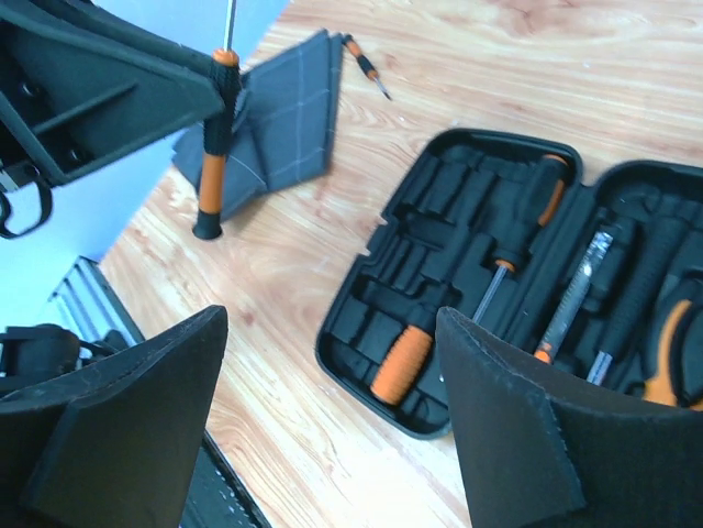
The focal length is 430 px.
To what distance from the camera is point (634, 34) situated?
1.234ft

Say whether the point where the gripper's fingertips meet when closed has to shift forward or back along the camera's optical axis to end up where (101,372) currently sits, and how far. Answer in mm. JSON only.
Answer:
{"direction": "back", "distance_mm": 61}

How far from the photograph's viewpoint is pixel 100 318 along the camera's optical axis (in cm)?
61.8

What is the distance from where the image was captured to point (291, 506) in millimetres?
368

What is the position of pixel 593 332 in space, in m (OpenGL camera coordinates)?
(0.169, -0.050, -0.293)

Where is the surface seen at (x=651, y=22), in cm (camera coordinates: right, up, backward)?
(26.7, 20.9, -37.2)

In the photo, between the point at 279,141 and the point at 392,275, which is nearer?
the point at 392,275

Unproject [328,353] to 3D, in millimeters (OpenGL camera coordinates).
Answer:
(-17, -83, -382)

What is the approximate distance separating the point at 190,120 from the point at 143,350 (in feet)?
0.378

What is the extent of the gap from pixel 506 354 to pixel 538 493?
33 mm

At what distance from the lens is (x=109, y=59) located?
17.1cm

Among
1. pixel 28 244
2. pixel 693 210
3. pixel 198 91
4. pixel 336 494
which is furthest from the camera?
pixel 28 244

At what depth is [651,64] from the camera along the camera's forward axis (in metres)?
0.358

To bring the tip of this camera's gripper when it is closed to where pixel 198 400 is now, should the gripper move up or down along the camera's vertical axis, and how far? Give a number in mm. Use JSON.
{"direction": "down", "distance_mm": 20}

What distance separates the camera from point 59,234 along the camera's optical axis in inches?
26.84

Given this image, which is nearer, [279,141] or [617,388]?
[617,388]

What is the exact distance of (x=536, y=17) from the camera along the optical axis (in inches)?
17.23

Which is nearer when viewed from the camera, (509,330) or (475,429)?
(475,429)

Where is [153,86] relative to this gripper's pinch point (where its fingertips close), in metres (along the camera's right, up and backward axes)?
(-0.074, 0.092, -0.026)

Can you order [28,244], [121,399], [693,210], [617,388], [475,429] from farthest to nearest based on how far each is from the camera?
[28,244] > [693,210] > [617,388] > [475,429] > [121,399]

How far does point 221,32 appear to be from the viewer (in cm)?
69.8

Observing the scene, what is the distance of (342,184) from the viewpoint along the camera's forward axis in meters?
0.483

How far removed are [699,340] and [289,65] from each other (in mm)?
564

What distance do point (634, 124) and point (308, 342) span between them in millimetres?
344

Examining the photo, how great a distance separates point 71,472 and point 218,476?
40.2cm

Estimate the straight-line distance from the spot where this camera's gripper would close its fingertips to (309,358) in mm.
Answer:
280

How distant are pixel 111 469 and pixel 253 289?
1.373ft
